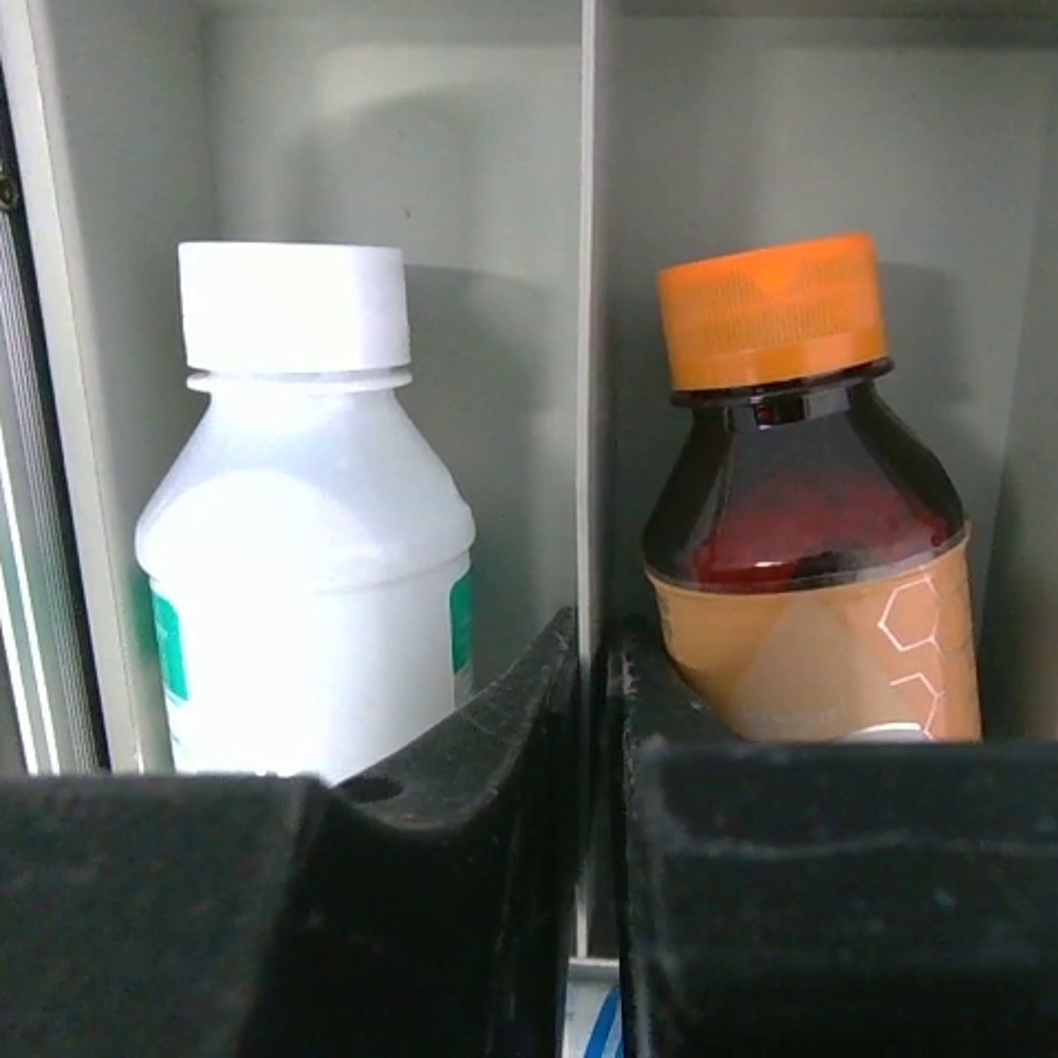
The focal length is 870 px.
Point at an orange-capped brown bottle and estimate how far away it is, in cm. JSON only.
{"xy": [807, 530], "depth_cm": 10.4}
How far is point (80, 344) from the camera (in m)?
0.110
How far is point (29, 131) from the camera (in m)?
0.103
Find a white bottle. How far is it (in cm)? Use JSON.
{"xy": [303, 538], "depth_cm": 10.8}
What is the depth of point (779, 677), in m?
0.107
